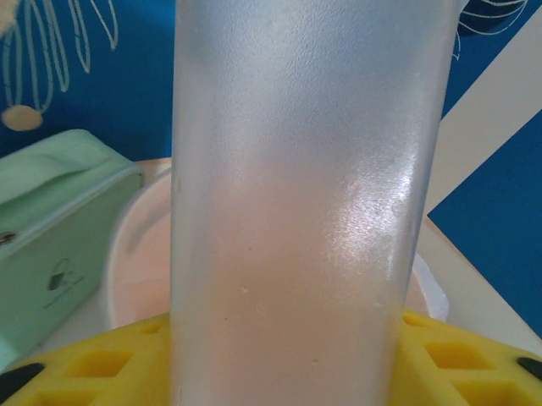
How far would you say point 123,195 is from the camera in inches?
14.96

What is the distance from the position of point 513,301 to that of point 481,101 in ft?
1.186

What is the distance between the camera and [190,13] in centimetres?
6.1

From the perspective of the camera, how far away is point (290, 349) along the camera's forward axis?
6.2 cm

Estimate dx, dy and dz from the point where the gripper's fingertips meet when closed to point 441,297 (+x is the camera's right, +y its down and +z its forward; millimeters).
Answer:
(149, 49, 199)

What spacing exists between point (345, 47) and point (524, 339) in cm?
74.3

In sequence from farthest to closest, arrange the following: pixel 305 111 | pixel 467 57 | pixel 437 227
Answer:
pixel 437 227 > pixel 467 57 > pixel 305 111

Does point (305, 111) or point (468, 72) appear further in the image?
point (468, 72)

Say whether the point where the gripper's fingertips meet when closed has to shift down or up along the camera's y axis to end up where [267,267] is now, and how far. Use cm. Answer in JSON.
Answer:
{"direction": "up", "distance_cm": 2.3}

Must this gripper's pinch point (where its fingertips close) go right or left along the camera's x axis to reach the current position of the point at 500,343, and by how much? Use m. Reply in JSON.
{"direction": "right", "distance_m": 0.046}

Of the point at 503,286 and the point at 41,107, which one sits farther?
the point at 503,286

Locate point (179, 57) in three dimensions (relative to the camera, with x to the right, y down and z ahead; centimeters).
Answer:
(-1.8, -2.8, 6.4)

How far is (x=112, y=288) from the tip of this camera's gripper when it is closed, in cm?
15.0

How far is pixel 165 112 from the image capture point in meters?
0.467

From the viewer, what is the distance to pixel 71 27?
330mm

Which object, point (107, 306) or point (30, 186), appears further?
point (30, 186)

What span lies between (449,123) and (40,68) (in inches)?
25.32

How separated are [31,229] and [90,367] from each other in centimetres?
26.9

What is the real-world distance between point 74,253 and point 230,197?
1.191 feet

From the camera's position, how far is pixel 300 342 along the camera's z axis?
0.062 metres

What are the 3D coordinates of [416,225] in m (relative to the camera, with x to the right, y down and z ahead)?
(0.029, 0.005, 0.066)

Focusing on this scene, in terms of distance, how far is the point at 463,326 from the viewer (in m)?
0.671

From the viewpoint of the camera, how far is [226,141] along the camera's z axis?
0.060 meters

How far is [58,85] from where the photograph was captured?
1.201 feet

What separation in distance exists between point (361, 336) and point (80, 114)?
44.2cm

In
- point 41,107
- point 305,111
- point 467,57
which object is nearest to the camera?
point 305,111

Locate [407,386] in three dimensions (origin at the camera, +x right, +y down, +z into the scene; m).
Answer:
(0.025, 0.034, 0.061)
